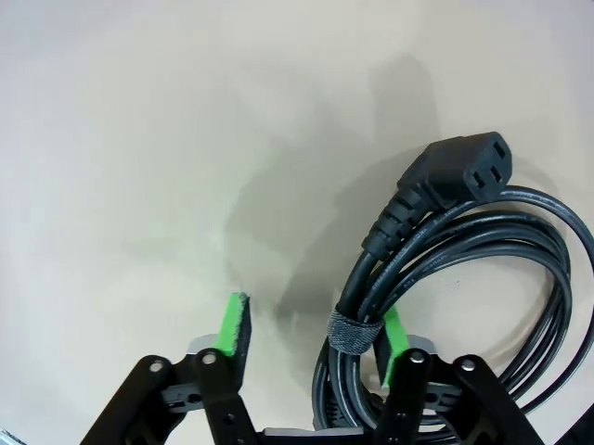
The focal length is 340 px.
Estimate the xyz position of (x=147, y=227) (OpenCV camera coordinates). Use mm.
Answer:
(-70, -2, 145)

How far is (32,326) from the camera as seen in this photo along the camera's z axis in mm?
182

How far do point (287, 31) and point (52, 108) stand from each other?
116mm

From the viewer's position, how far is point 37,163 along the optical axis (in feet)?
0.44

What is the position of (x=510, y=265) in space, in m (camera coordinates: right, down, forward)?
(0.106, 0.017, 0.143)

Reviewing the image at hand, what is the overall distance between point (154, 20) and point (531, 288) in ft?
0.73

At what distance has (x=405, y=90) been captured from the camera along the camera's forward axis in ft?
0.38

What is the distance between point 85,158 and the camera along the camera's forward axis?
0.13 m

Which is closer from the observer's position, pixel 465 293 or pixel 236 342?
pixel 236 342

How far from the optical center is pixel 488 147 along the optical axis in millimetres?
86

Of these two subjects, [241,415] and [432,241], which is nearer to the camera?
[241,415]

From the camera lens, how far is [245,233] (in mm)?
143

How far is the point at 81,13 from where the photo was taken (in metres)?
0.10

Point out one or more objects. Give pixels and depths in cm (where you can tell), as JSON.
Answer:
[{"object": "coiled cable", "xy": [437, 232]}, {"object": "counter", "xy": [140, 140], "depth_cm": 12.9}]

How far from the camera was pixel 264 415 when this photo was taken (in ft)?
0.63

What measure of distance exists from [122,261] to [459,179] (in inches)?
6.03

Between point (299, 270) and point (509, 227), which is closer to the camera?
point (509, 227)

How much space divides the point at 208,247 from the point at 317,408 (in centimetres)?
9.5
